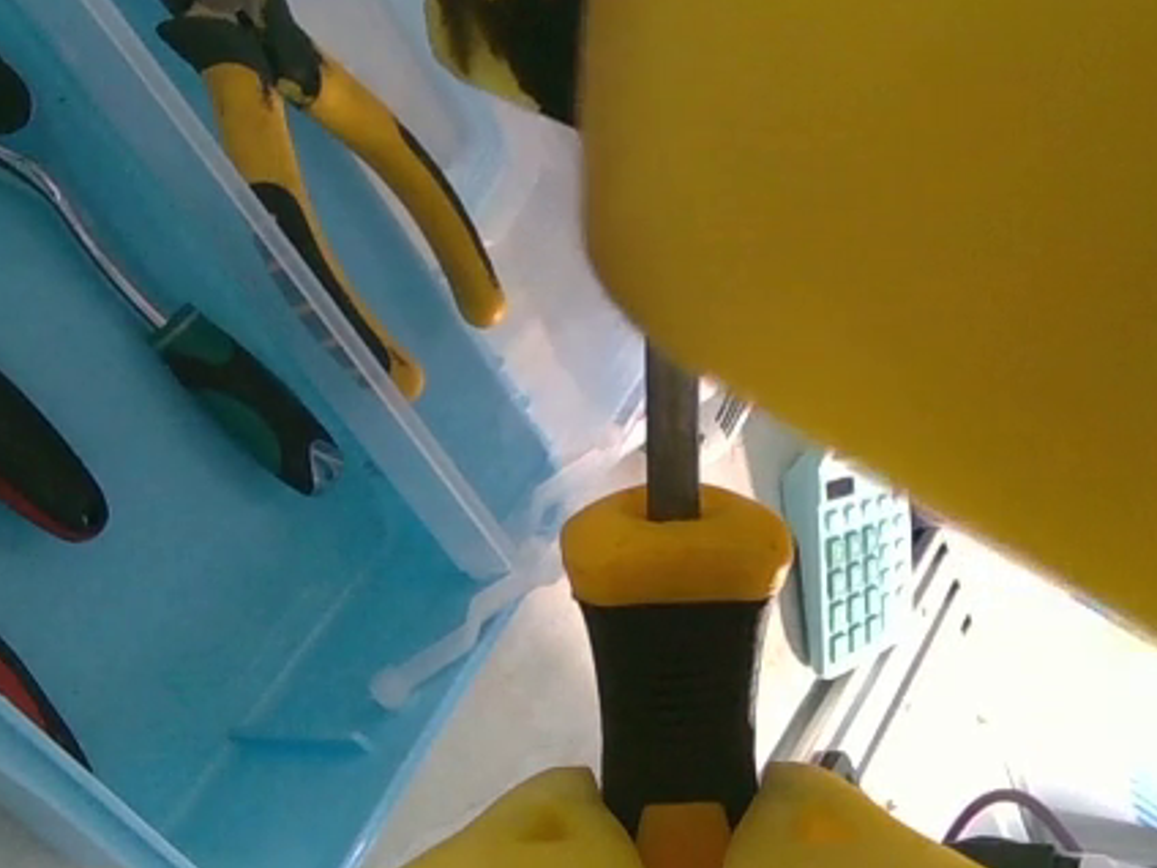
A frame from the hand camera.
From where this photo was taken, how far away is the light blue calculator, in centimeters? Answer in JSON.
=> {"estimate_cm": 58.4}
